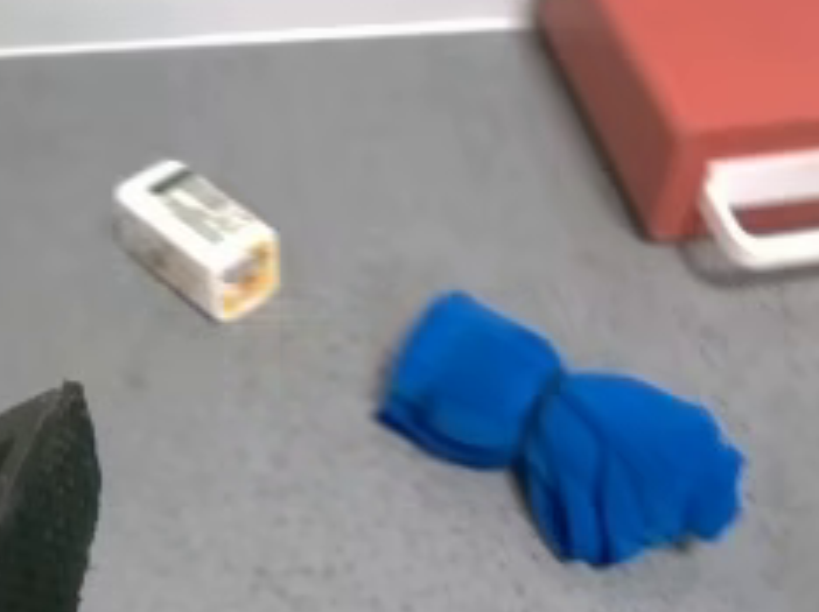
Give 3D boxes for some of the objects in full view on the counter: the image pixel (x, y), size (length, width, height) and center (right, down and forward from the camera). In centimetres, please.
- blue cloth: [610, 470], [16.5, 6.5, 5.9], [6.3, 6.2, 50.5] cm
- white battery: [204, 246], [8.1, 4.4, 4.4], [-10.9, -2.9, 58.8] cm

